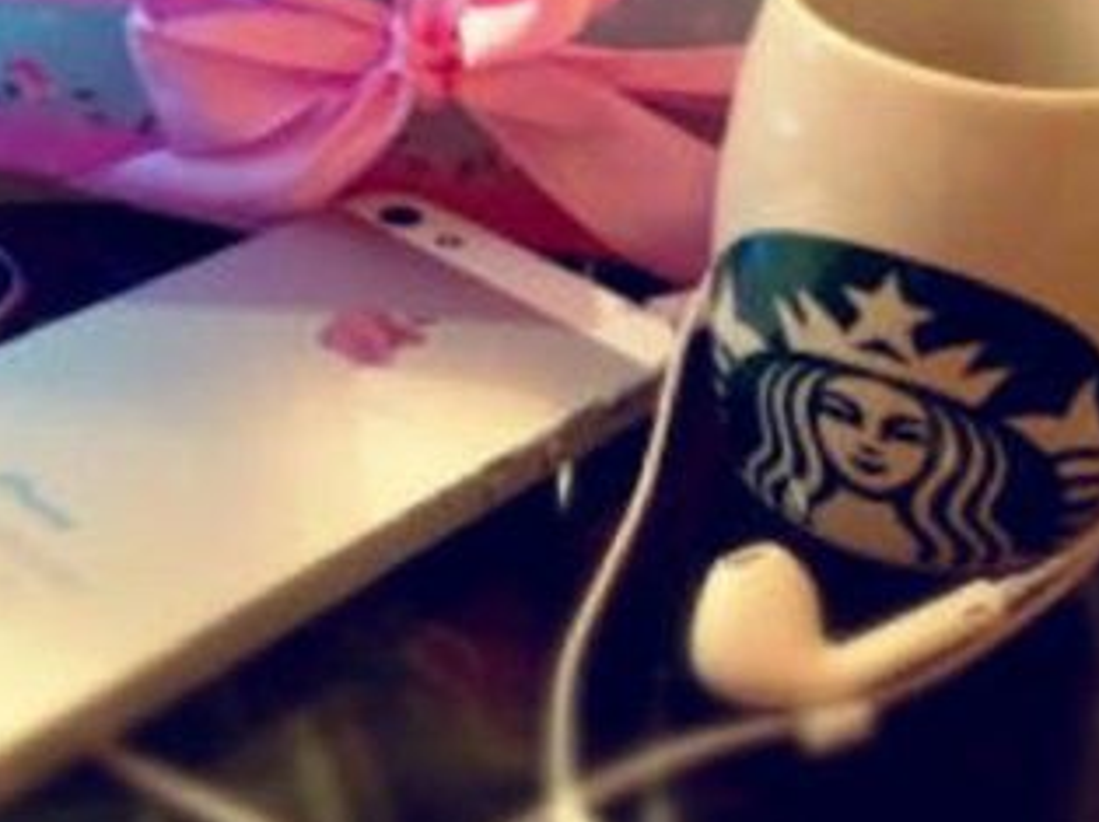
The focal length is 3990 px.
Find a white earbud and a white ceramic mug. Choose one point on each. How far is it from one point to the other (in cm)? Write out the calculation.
White earbud: pixel (796, 645), depth: about 44.2 cm
White ceramic mug: pixel (957, 232), depth: about 45.4 cm
Offset across the image: about 4.9 cm
Depth offset = 45.4 - 44.2 = 1.2 cm
Distance = sqrt(offset across the image^2 + depth offset^2) = sqrt(4.9^2 + 1.2^2) = 5.0 cm
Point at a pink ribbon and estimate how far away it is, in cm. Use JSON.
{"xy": [302, 40], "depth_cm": 51.9}
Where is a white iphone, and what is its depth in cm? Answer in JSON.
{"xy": [127, 494], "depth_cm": 45.9}
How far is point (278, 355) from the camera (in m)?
0.492
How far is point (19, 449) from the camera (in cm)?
46.7
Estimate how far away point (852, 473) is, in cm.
46.6
